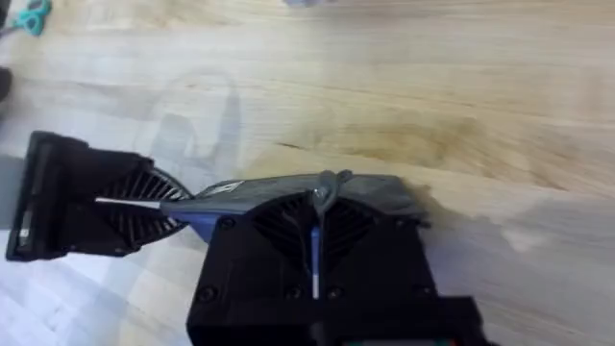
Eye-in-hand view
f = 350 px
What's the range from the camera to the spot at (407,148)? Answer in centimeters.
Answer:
I'd estimate 31cm.
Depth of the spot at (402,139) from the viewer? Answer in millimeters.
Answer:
About 310mm.
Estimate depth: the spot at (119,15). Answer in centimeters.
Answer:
I'd say 56cm.
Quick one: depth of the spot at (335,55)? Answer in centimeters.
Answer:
Estimated at 36cm.
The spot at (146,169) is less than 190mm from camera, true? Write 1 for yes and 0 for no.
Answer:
0
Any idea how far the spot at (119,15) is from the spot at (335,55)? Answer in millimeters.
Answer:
Close to 409mm.
